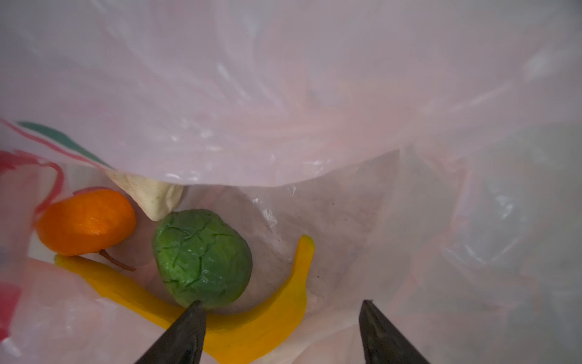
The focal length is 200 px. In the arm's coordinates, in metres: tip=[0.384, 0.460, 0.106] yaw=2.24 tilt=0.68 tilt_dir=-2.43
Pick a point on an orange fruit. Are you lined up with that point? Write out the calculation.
Orange fruit: pixel (86, 222)
Spot straight below the gripper: (281, 284)
Error right in the image ≈ -0.143 m
Error up in the image ≈ 0.044 m
Image right, in the arm's axes = (cos(yaw), sin(yaw)) = (cos(2.24), sin(2.24)) = (-0.620, 0.784)
Image up, in the arm's axes = (-sin(yaw), cos(yaw)) = (-0.784, -0.620)
Move = error right × image right + error up × image up = -0.143 × (-0.620, 0.784) + 0.044 × (-0.784, -0.620) = (0.054, -0.139) m
Target = tip + move = (0.384, 0.460) + (0.054, -0.139) = (0.438, 0.321) m
Distance to move = √(0.054² + (-0.139)²) = 0.149 m
Lined up (within 0.02 m)? 0.149 ≥ 0.02, so no
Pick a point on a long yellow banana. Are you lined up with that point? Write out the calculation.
Long yellow banana: pixel (273, 318)
Spot straight below the gripper: (281, 284)
Error right in the image ≈ -0.006 m
Error up in the image ≈ -0.021 m
Image right, in the arm's axes = (cos(yaw), sin(yaw)) = (cos(2.24), sin(2.24)) = (-0.620, 0.784)
Image up, in the arm's axes = (-sin(yaw), cos(yaw)) = (-0.784, -0.620)
Move = error right × image right + error up × image up = -0.006 × (-0.620, 0.784) + (-0.021) × (-0.784, -0.620) = (0.020, 0.008) m
Target = tip + move = (0.384, 0.460) + (0.020, 0.008) = (0.404, 0.468) m
Distance to move = √(0.020² + 0.008²) = 0.022 m
Lined up (within 0.02 m)? 0.022 ≥ 0.02, so no
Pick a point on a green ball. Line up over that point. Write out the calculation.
Green ball: pixel (203, 258)
Spot straight below the gripper: (281, 284)
Error right in the image ≈ -0.049 m
Error up in the image ≈ 0.020 m
Image right, in the arm's axes = (cos(yaw), sin(yaw)) = (cos(2.24), sin(2.24)) = (-0.620, 0.784)
Image up, in the arm's axes = (-sin(yaw), cos(yaw)) = (-0.784, -0.620)
Move = error right × image right + error up × image up = -0.049 × (-0.620, 0.784) + 0.020 × (-0.784, -0.620) = (0.015, -0.051) m
Target = tip + move = (0.384, 0.460) + (0.015, -0.051) = (0.399, 0.409) m
Distance to move = √(0.015² + (-0.051)²) = 0.053 m
Lined up already (within 0.02 m)? 0.053 ≥ 0.02, so no
